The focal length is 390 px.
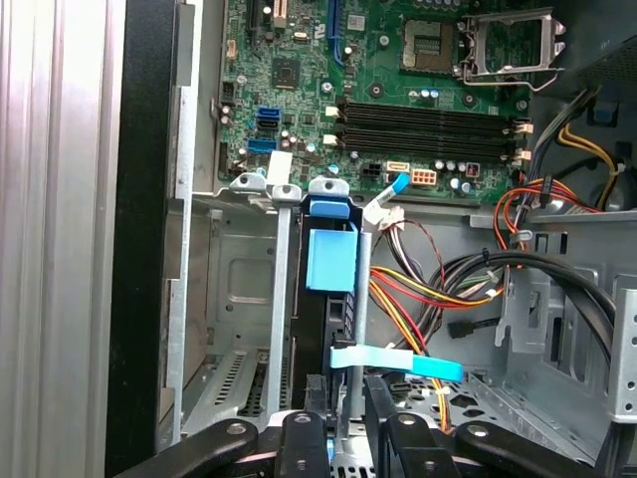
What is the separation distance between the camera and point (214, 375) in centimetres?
25.8

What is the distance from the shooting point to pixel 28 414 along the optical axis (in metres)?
0.323

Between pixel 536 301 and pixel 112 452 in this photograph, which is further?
pixel 536 301

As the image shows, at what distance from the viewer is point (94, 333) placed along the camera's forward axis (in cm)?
32.4

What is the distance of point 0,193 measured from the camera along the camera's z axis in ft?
1.032

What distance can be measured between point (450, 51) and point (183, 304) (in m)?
0.281

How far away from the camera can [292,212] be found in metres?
0.176

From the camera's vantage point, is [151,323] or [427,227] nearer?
[151,323]

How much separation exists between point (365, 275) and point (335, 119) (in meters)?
0.162

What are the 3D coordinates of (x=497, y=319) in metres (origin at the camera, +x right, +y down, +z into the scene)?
(0.147, 0.062, 0.323)

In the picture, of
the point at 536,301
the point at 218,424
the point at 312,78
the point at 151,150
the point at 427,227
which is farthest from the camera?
the point at 427,227

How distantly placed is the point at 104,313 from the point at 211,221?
0.389 ft

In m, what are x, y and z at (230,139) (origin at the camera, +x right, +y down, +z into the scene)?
(-0.068, -0.081, 0.305)

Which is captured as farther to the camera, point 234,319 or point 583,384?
point 234,319

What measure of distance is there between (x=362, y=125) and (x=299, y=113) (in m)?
0.051

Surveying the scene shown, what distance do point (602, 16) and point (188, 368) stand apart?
1.144ft

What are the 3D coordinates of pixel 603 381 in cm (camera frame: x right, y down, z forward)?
(16.4, 7.9, 22.3)

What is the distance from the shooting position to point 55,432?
325mm

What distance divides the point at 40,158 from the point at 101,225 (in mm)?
72

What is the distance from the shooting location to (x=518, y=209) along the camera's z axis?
1.016 ft

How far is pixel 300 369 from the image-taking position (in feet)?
0.579

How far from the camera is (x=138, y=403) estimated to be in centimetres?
15.2

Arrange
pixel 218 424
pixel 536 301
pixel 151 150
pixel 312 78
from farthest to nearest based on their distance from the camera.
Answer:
pixel 312 78, pixel 536 301, pixel 151 150, pixel 218 424
